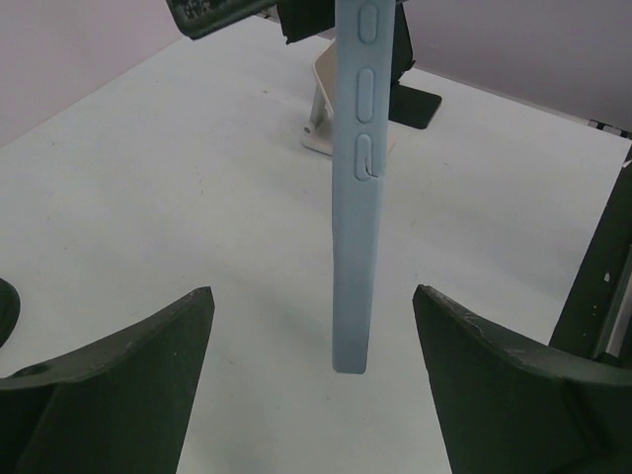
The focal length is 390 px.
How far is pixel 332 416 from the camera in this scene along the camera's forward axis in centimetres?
31.8

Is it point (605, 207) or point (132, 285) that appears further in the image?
point (605, 207)

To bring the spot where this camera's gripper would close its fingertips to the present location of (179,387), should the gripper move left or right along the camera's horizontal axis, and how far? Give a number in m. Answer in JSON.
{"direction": "left", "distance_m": 0.037}

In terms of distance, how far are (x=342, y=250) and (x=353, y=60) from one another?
0.154 feet

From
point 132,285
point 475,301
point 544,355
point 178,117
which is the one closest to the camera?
point 544,355

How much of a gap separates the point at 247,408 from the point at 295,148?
318 mm

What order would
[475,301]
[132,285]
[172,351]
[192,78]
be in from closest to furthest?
[172,351]
[475,301]
[132,285]
[192,78]

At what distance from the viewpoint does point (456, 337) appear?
99 mm

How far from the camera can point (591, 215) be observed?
0.418 metres

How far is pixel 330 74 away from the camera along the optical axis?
0.417 meters

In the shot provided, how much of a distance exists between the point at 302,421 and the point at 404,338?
115 millimetres

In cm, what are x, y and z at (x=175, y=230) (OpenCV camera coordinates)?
(-16.3, -1.1, 43.6)

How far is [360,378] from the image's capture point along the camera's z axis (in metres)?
0.334

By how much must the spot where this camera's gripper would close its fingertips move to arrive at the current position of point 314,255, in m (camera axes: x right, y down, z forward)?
(-0.003, -0.002, 0.259)

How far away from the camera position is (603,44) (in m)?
0.494

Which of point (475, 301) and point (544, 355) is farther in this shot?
point (475, 301)

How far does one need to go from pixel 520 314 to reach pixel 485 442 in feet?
1.038

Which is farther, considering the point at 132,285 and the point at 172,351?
the point at 132,285

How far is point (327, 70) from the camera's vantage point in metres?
0.413

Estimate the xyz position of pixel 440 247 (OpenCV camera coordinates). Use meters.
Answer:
(0.128, 0.007, 0.405)

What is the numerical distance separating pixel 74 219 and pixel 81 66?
0.270 m

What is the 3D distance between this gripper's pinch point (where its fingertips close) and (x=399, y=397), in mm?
219

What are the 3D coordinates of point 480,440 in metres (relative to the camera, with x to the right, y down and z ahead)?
(0.036, 0.045, 0.086)

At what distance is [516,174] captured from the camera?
0.457 m

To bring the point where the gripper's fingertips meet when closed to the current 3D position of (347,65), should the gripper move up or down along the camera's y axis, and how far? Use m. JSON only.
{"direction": "up", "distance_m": 0.055}

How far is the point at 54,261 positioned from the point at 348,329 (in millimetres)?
425

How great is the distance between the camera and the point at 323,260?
0.404 meters
